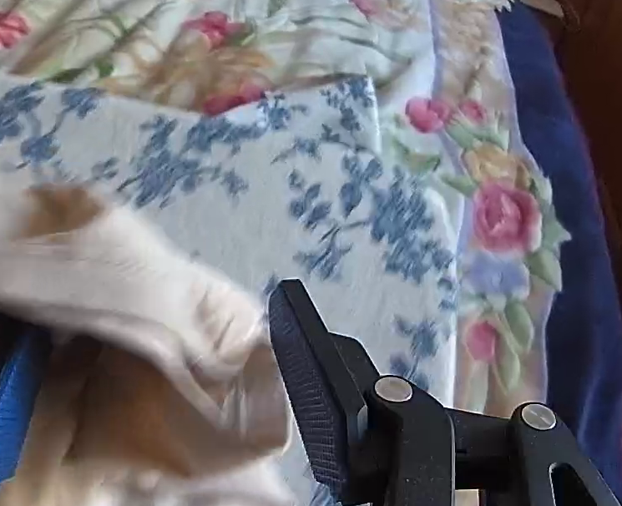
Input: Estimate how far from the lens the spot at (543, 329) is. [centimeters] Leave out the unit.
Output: 54.1
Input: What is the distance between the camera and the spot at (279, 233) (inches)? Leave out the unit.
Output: 8.1
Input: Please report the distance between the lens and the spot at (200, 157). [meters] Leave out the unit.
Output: 0.219
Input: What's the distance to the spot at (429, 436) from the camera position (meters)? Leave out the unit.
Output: 0.076
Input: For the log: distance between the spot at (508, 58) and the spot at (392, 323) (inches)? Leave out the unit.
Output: 33.7
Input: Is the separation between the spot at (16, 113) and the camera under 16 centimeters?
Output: no
